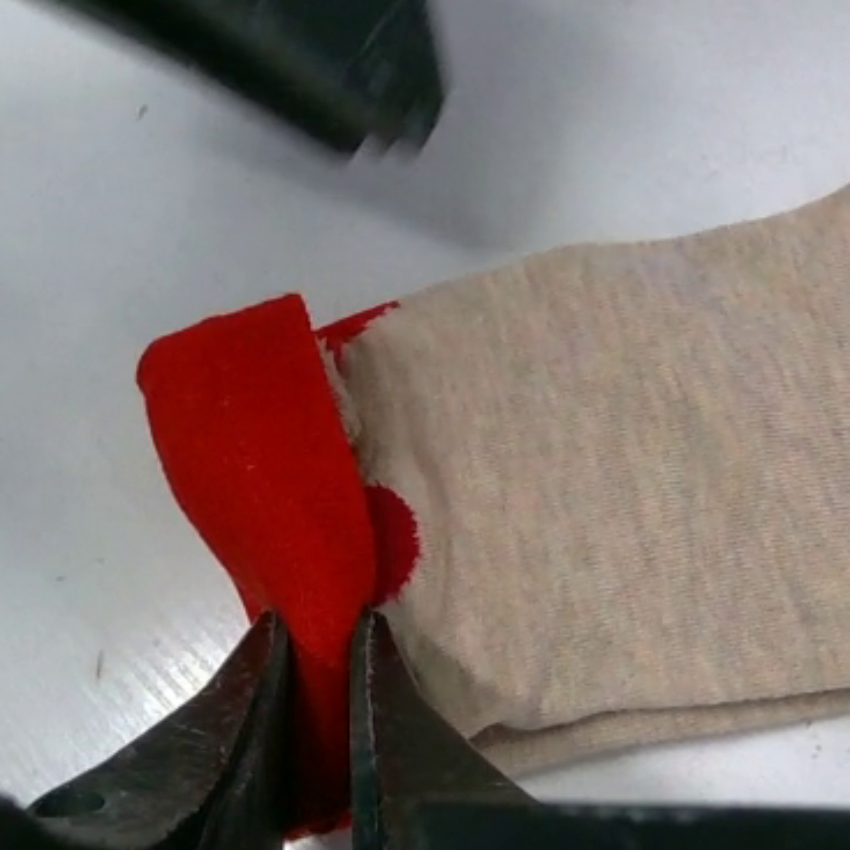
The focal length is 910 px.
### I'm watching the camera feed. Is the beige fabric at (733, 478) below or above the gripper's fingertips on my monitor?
above

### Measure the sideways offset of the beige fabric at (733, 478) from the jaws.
6.7 centimetres to the right

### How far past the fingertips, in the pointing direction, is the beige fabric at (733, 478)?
2.0 centimetres

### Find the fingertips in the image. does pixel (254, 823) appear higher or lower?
lower

